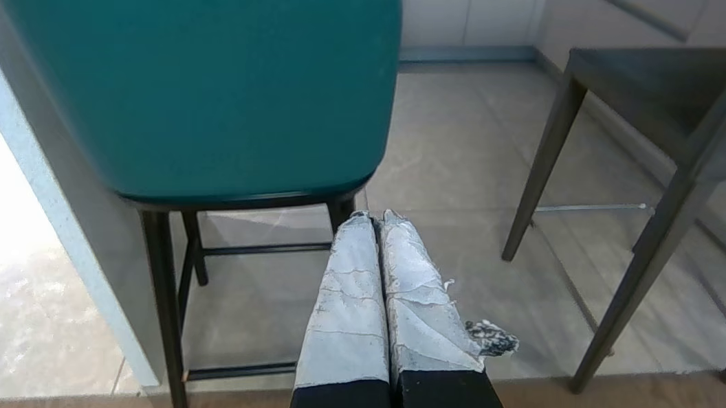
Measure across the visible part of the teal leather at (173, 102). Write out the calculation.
Physical span ≈ 35.4 cm
Edge pixels: (54, 102), (392, 102)
Span in pixels = 392 - 54 = 338 px
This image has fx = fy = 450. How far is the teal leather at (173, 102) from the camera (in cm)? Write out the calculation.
Depth = focal length × physical span / span in pixels = 450 × 35.4 / 338 = 47.1 cm
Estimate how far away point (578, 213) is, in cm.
145.0
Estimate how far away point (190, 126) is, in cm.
46.7
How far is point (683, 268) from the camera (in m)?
1.265
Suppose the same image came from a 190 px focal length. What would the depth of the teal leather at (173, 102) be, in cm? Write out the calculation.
Depth = focal length × physical span / span in pixels = 190 × 35.4 / 338 = 19.9 cm
